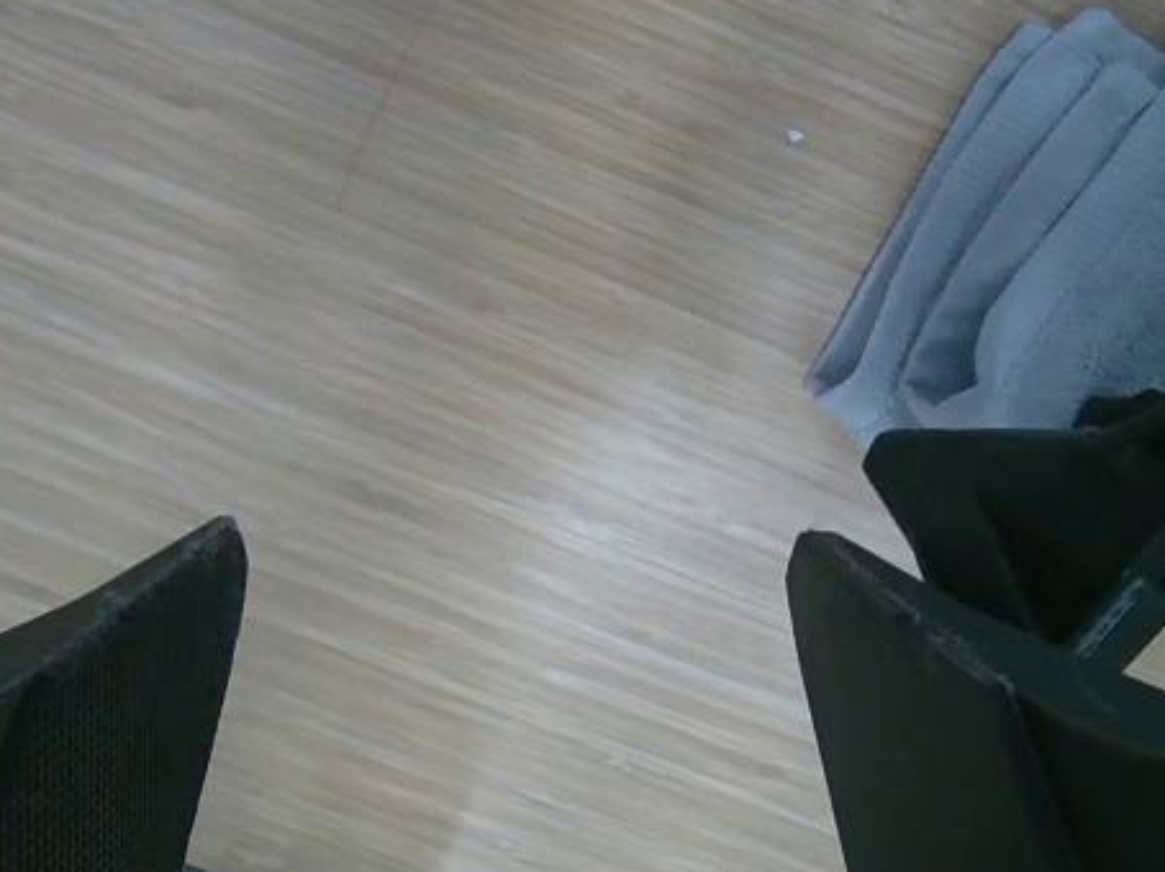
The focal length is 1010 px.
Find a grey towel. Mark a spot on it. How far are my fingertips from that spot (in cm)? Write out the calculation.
Where the fingertips would meet: at (526, 547), depth ≈ 14.9 cm
Grey towel: at (1120, 211), depth ≈ 27.0 cm
Forward = object depth − fingertip depth = 27.0 − 14.9 = 12.1 cm
Right of the fingertips ≈ 15.8 cm
Down from the fingertips ≈ -7.6 cm
Total distance = √(forward² + right² + down²) = √(12.1² + 15.8² + (-7.6)²) = 21.3 cm
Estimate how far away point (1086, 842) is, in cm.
7.3
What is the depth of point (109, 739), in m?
0.10
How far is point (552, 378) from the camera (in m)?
0.30
